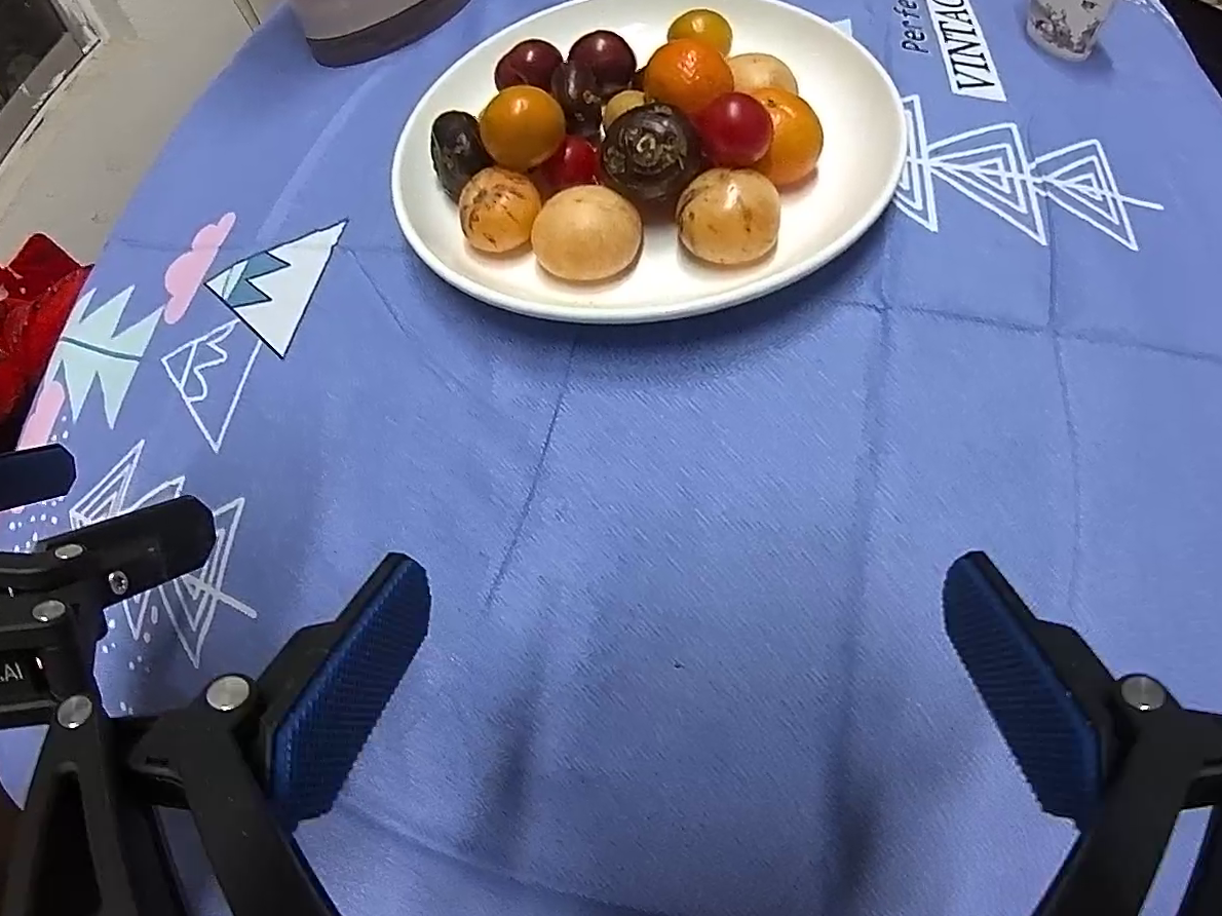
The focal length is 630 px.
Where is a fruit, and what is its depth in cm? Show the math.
Location: (620, 150)
Edges: (614, 183), (686, 121)
Size in pixels = √((686 - 614)² + (183 - 121)²) = 95 px
True size ≈ 3.9 cm
Depth = focal length × true size / size in pixels = 630 × 3.9 / 95 = 25.9 cm
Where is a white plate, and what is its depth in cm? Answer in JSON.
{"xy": [857, 200], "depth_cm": 26.3}
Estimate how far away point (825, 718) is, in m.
0.192
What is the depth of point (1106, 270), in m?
0.264
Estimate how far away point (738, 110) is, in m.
0.234
